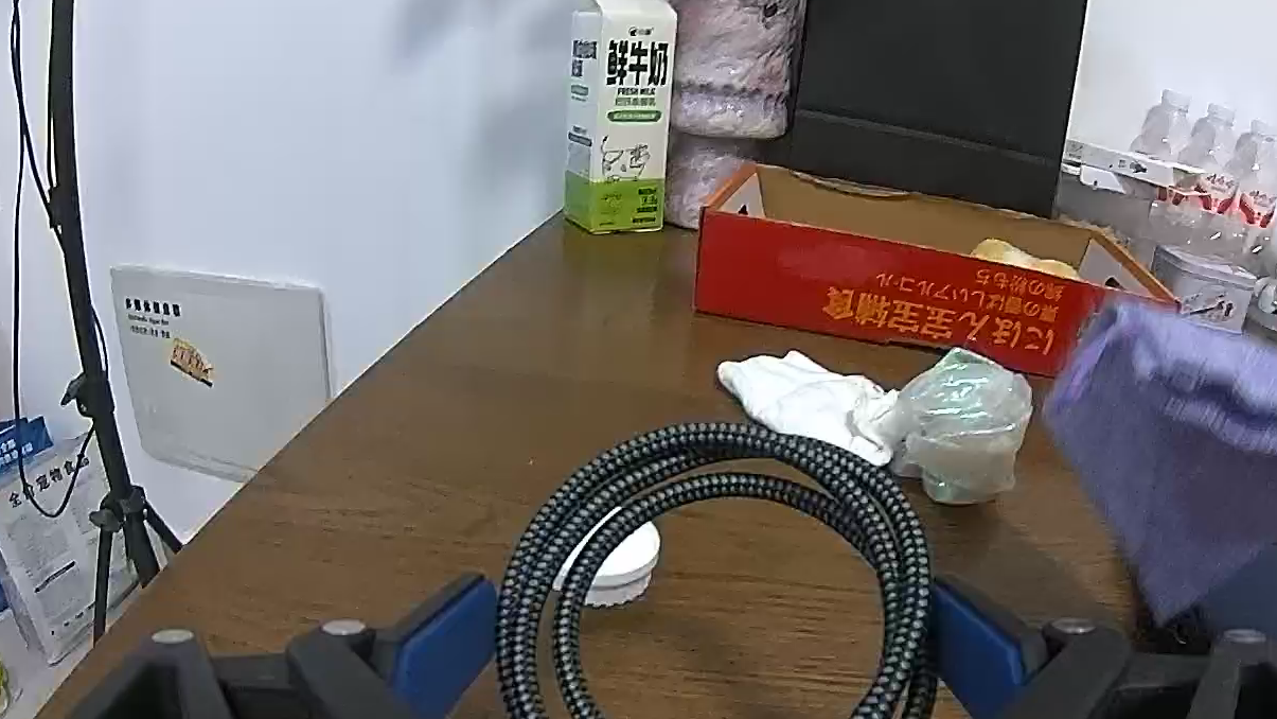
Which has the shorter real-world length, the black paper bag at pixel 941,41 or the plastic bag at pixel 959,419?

the plastic bag

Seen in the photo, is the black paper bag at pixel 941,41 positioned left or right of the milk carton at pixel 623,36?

right

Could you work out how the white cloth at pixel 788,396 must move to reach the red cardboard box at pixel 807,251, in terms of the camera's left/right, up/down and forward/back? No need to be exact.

2 cm to the right, then 9 cm up, then 9 cm forward

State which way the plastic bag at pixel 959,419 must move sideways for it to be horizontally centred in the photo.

left

